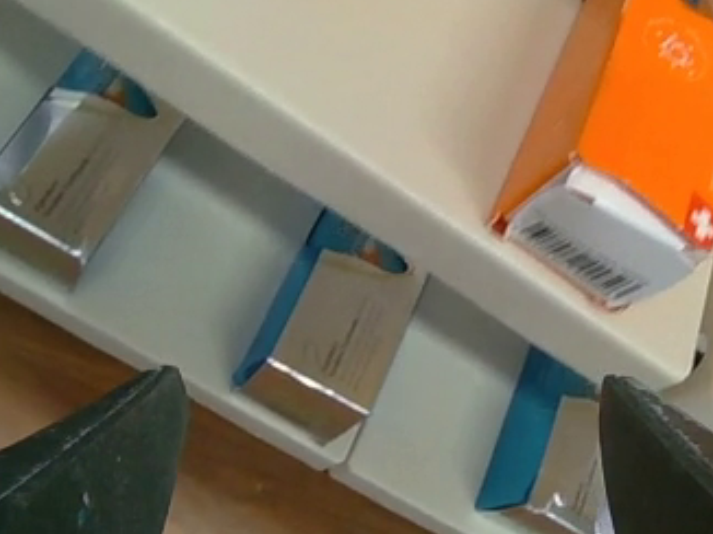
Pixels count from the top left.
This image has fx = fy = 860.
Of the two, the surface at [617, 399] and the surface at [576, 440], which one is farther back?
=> The surface at [576, 440].
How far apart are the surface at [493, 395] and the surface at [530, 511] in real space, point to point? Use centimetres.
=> About 6.8 centimeters.
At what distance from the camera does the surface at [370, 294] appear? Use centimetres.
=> About 35.8 centimeters.
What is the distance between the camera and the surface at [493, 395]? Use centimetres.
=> About 41.6 centimeters.
